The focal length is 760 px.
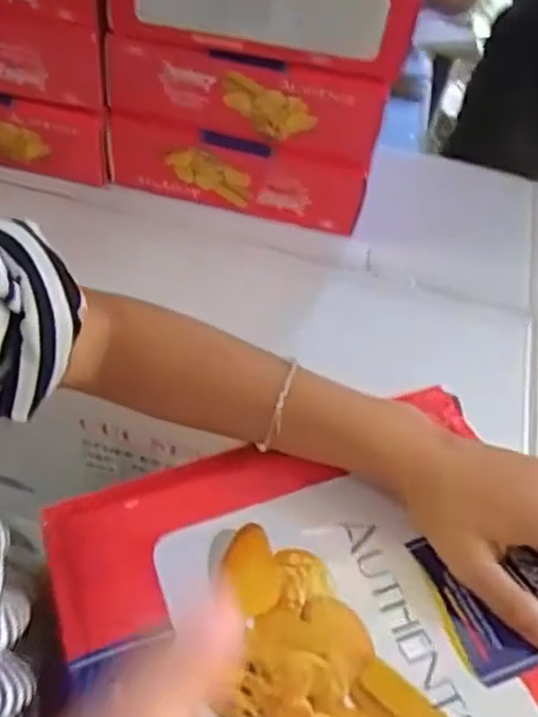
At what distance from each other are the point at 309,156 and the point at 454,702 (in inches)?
20.53

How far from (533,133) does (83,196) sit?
86.5 cm

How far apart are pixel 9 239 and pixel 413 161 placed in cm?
59.3

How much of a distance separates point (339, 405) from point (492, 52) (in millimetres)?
1045

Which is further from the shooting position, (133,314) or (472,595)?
(133,314)

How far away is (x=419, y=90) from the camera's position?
1.209 meters

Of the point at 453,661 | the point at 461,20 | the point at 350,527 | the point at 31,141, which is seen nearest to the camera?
the point at 453,661

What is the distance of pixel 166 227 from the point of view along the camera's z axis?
31.50 inches

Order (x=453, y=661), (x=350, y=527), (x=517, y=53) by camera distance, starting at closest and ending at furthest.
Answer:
(x=453, y=661)
(x=350, y=527)
(x=517, y=53)

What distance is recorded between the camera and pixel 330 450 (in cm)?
46.0

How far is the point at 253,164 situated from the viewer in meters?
0.763

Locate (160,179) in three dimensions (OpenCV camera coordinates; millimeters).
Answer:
(-117, -194, 803)

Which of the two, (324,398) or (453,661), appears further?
(324,398)

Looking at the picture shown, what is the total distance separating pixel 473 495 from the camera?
0.421m

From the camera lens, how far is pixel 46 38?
2.234ft

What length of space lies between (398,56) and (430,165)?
0.235m

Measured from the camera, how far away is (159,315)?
469 mm

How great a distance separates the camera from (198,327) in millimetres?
466

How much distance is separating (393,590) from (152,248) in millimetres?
496

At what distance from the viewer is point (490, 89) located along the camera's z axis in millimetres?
1326

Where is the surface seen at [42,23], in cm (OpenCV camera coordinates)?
(-20.9, -31.0, 67.0)

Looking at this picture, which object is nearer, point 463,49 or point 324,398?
point 324,398

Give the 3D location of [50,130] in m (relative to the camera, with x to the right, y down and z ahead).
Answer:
(-0.224, -0.233, 0.751)
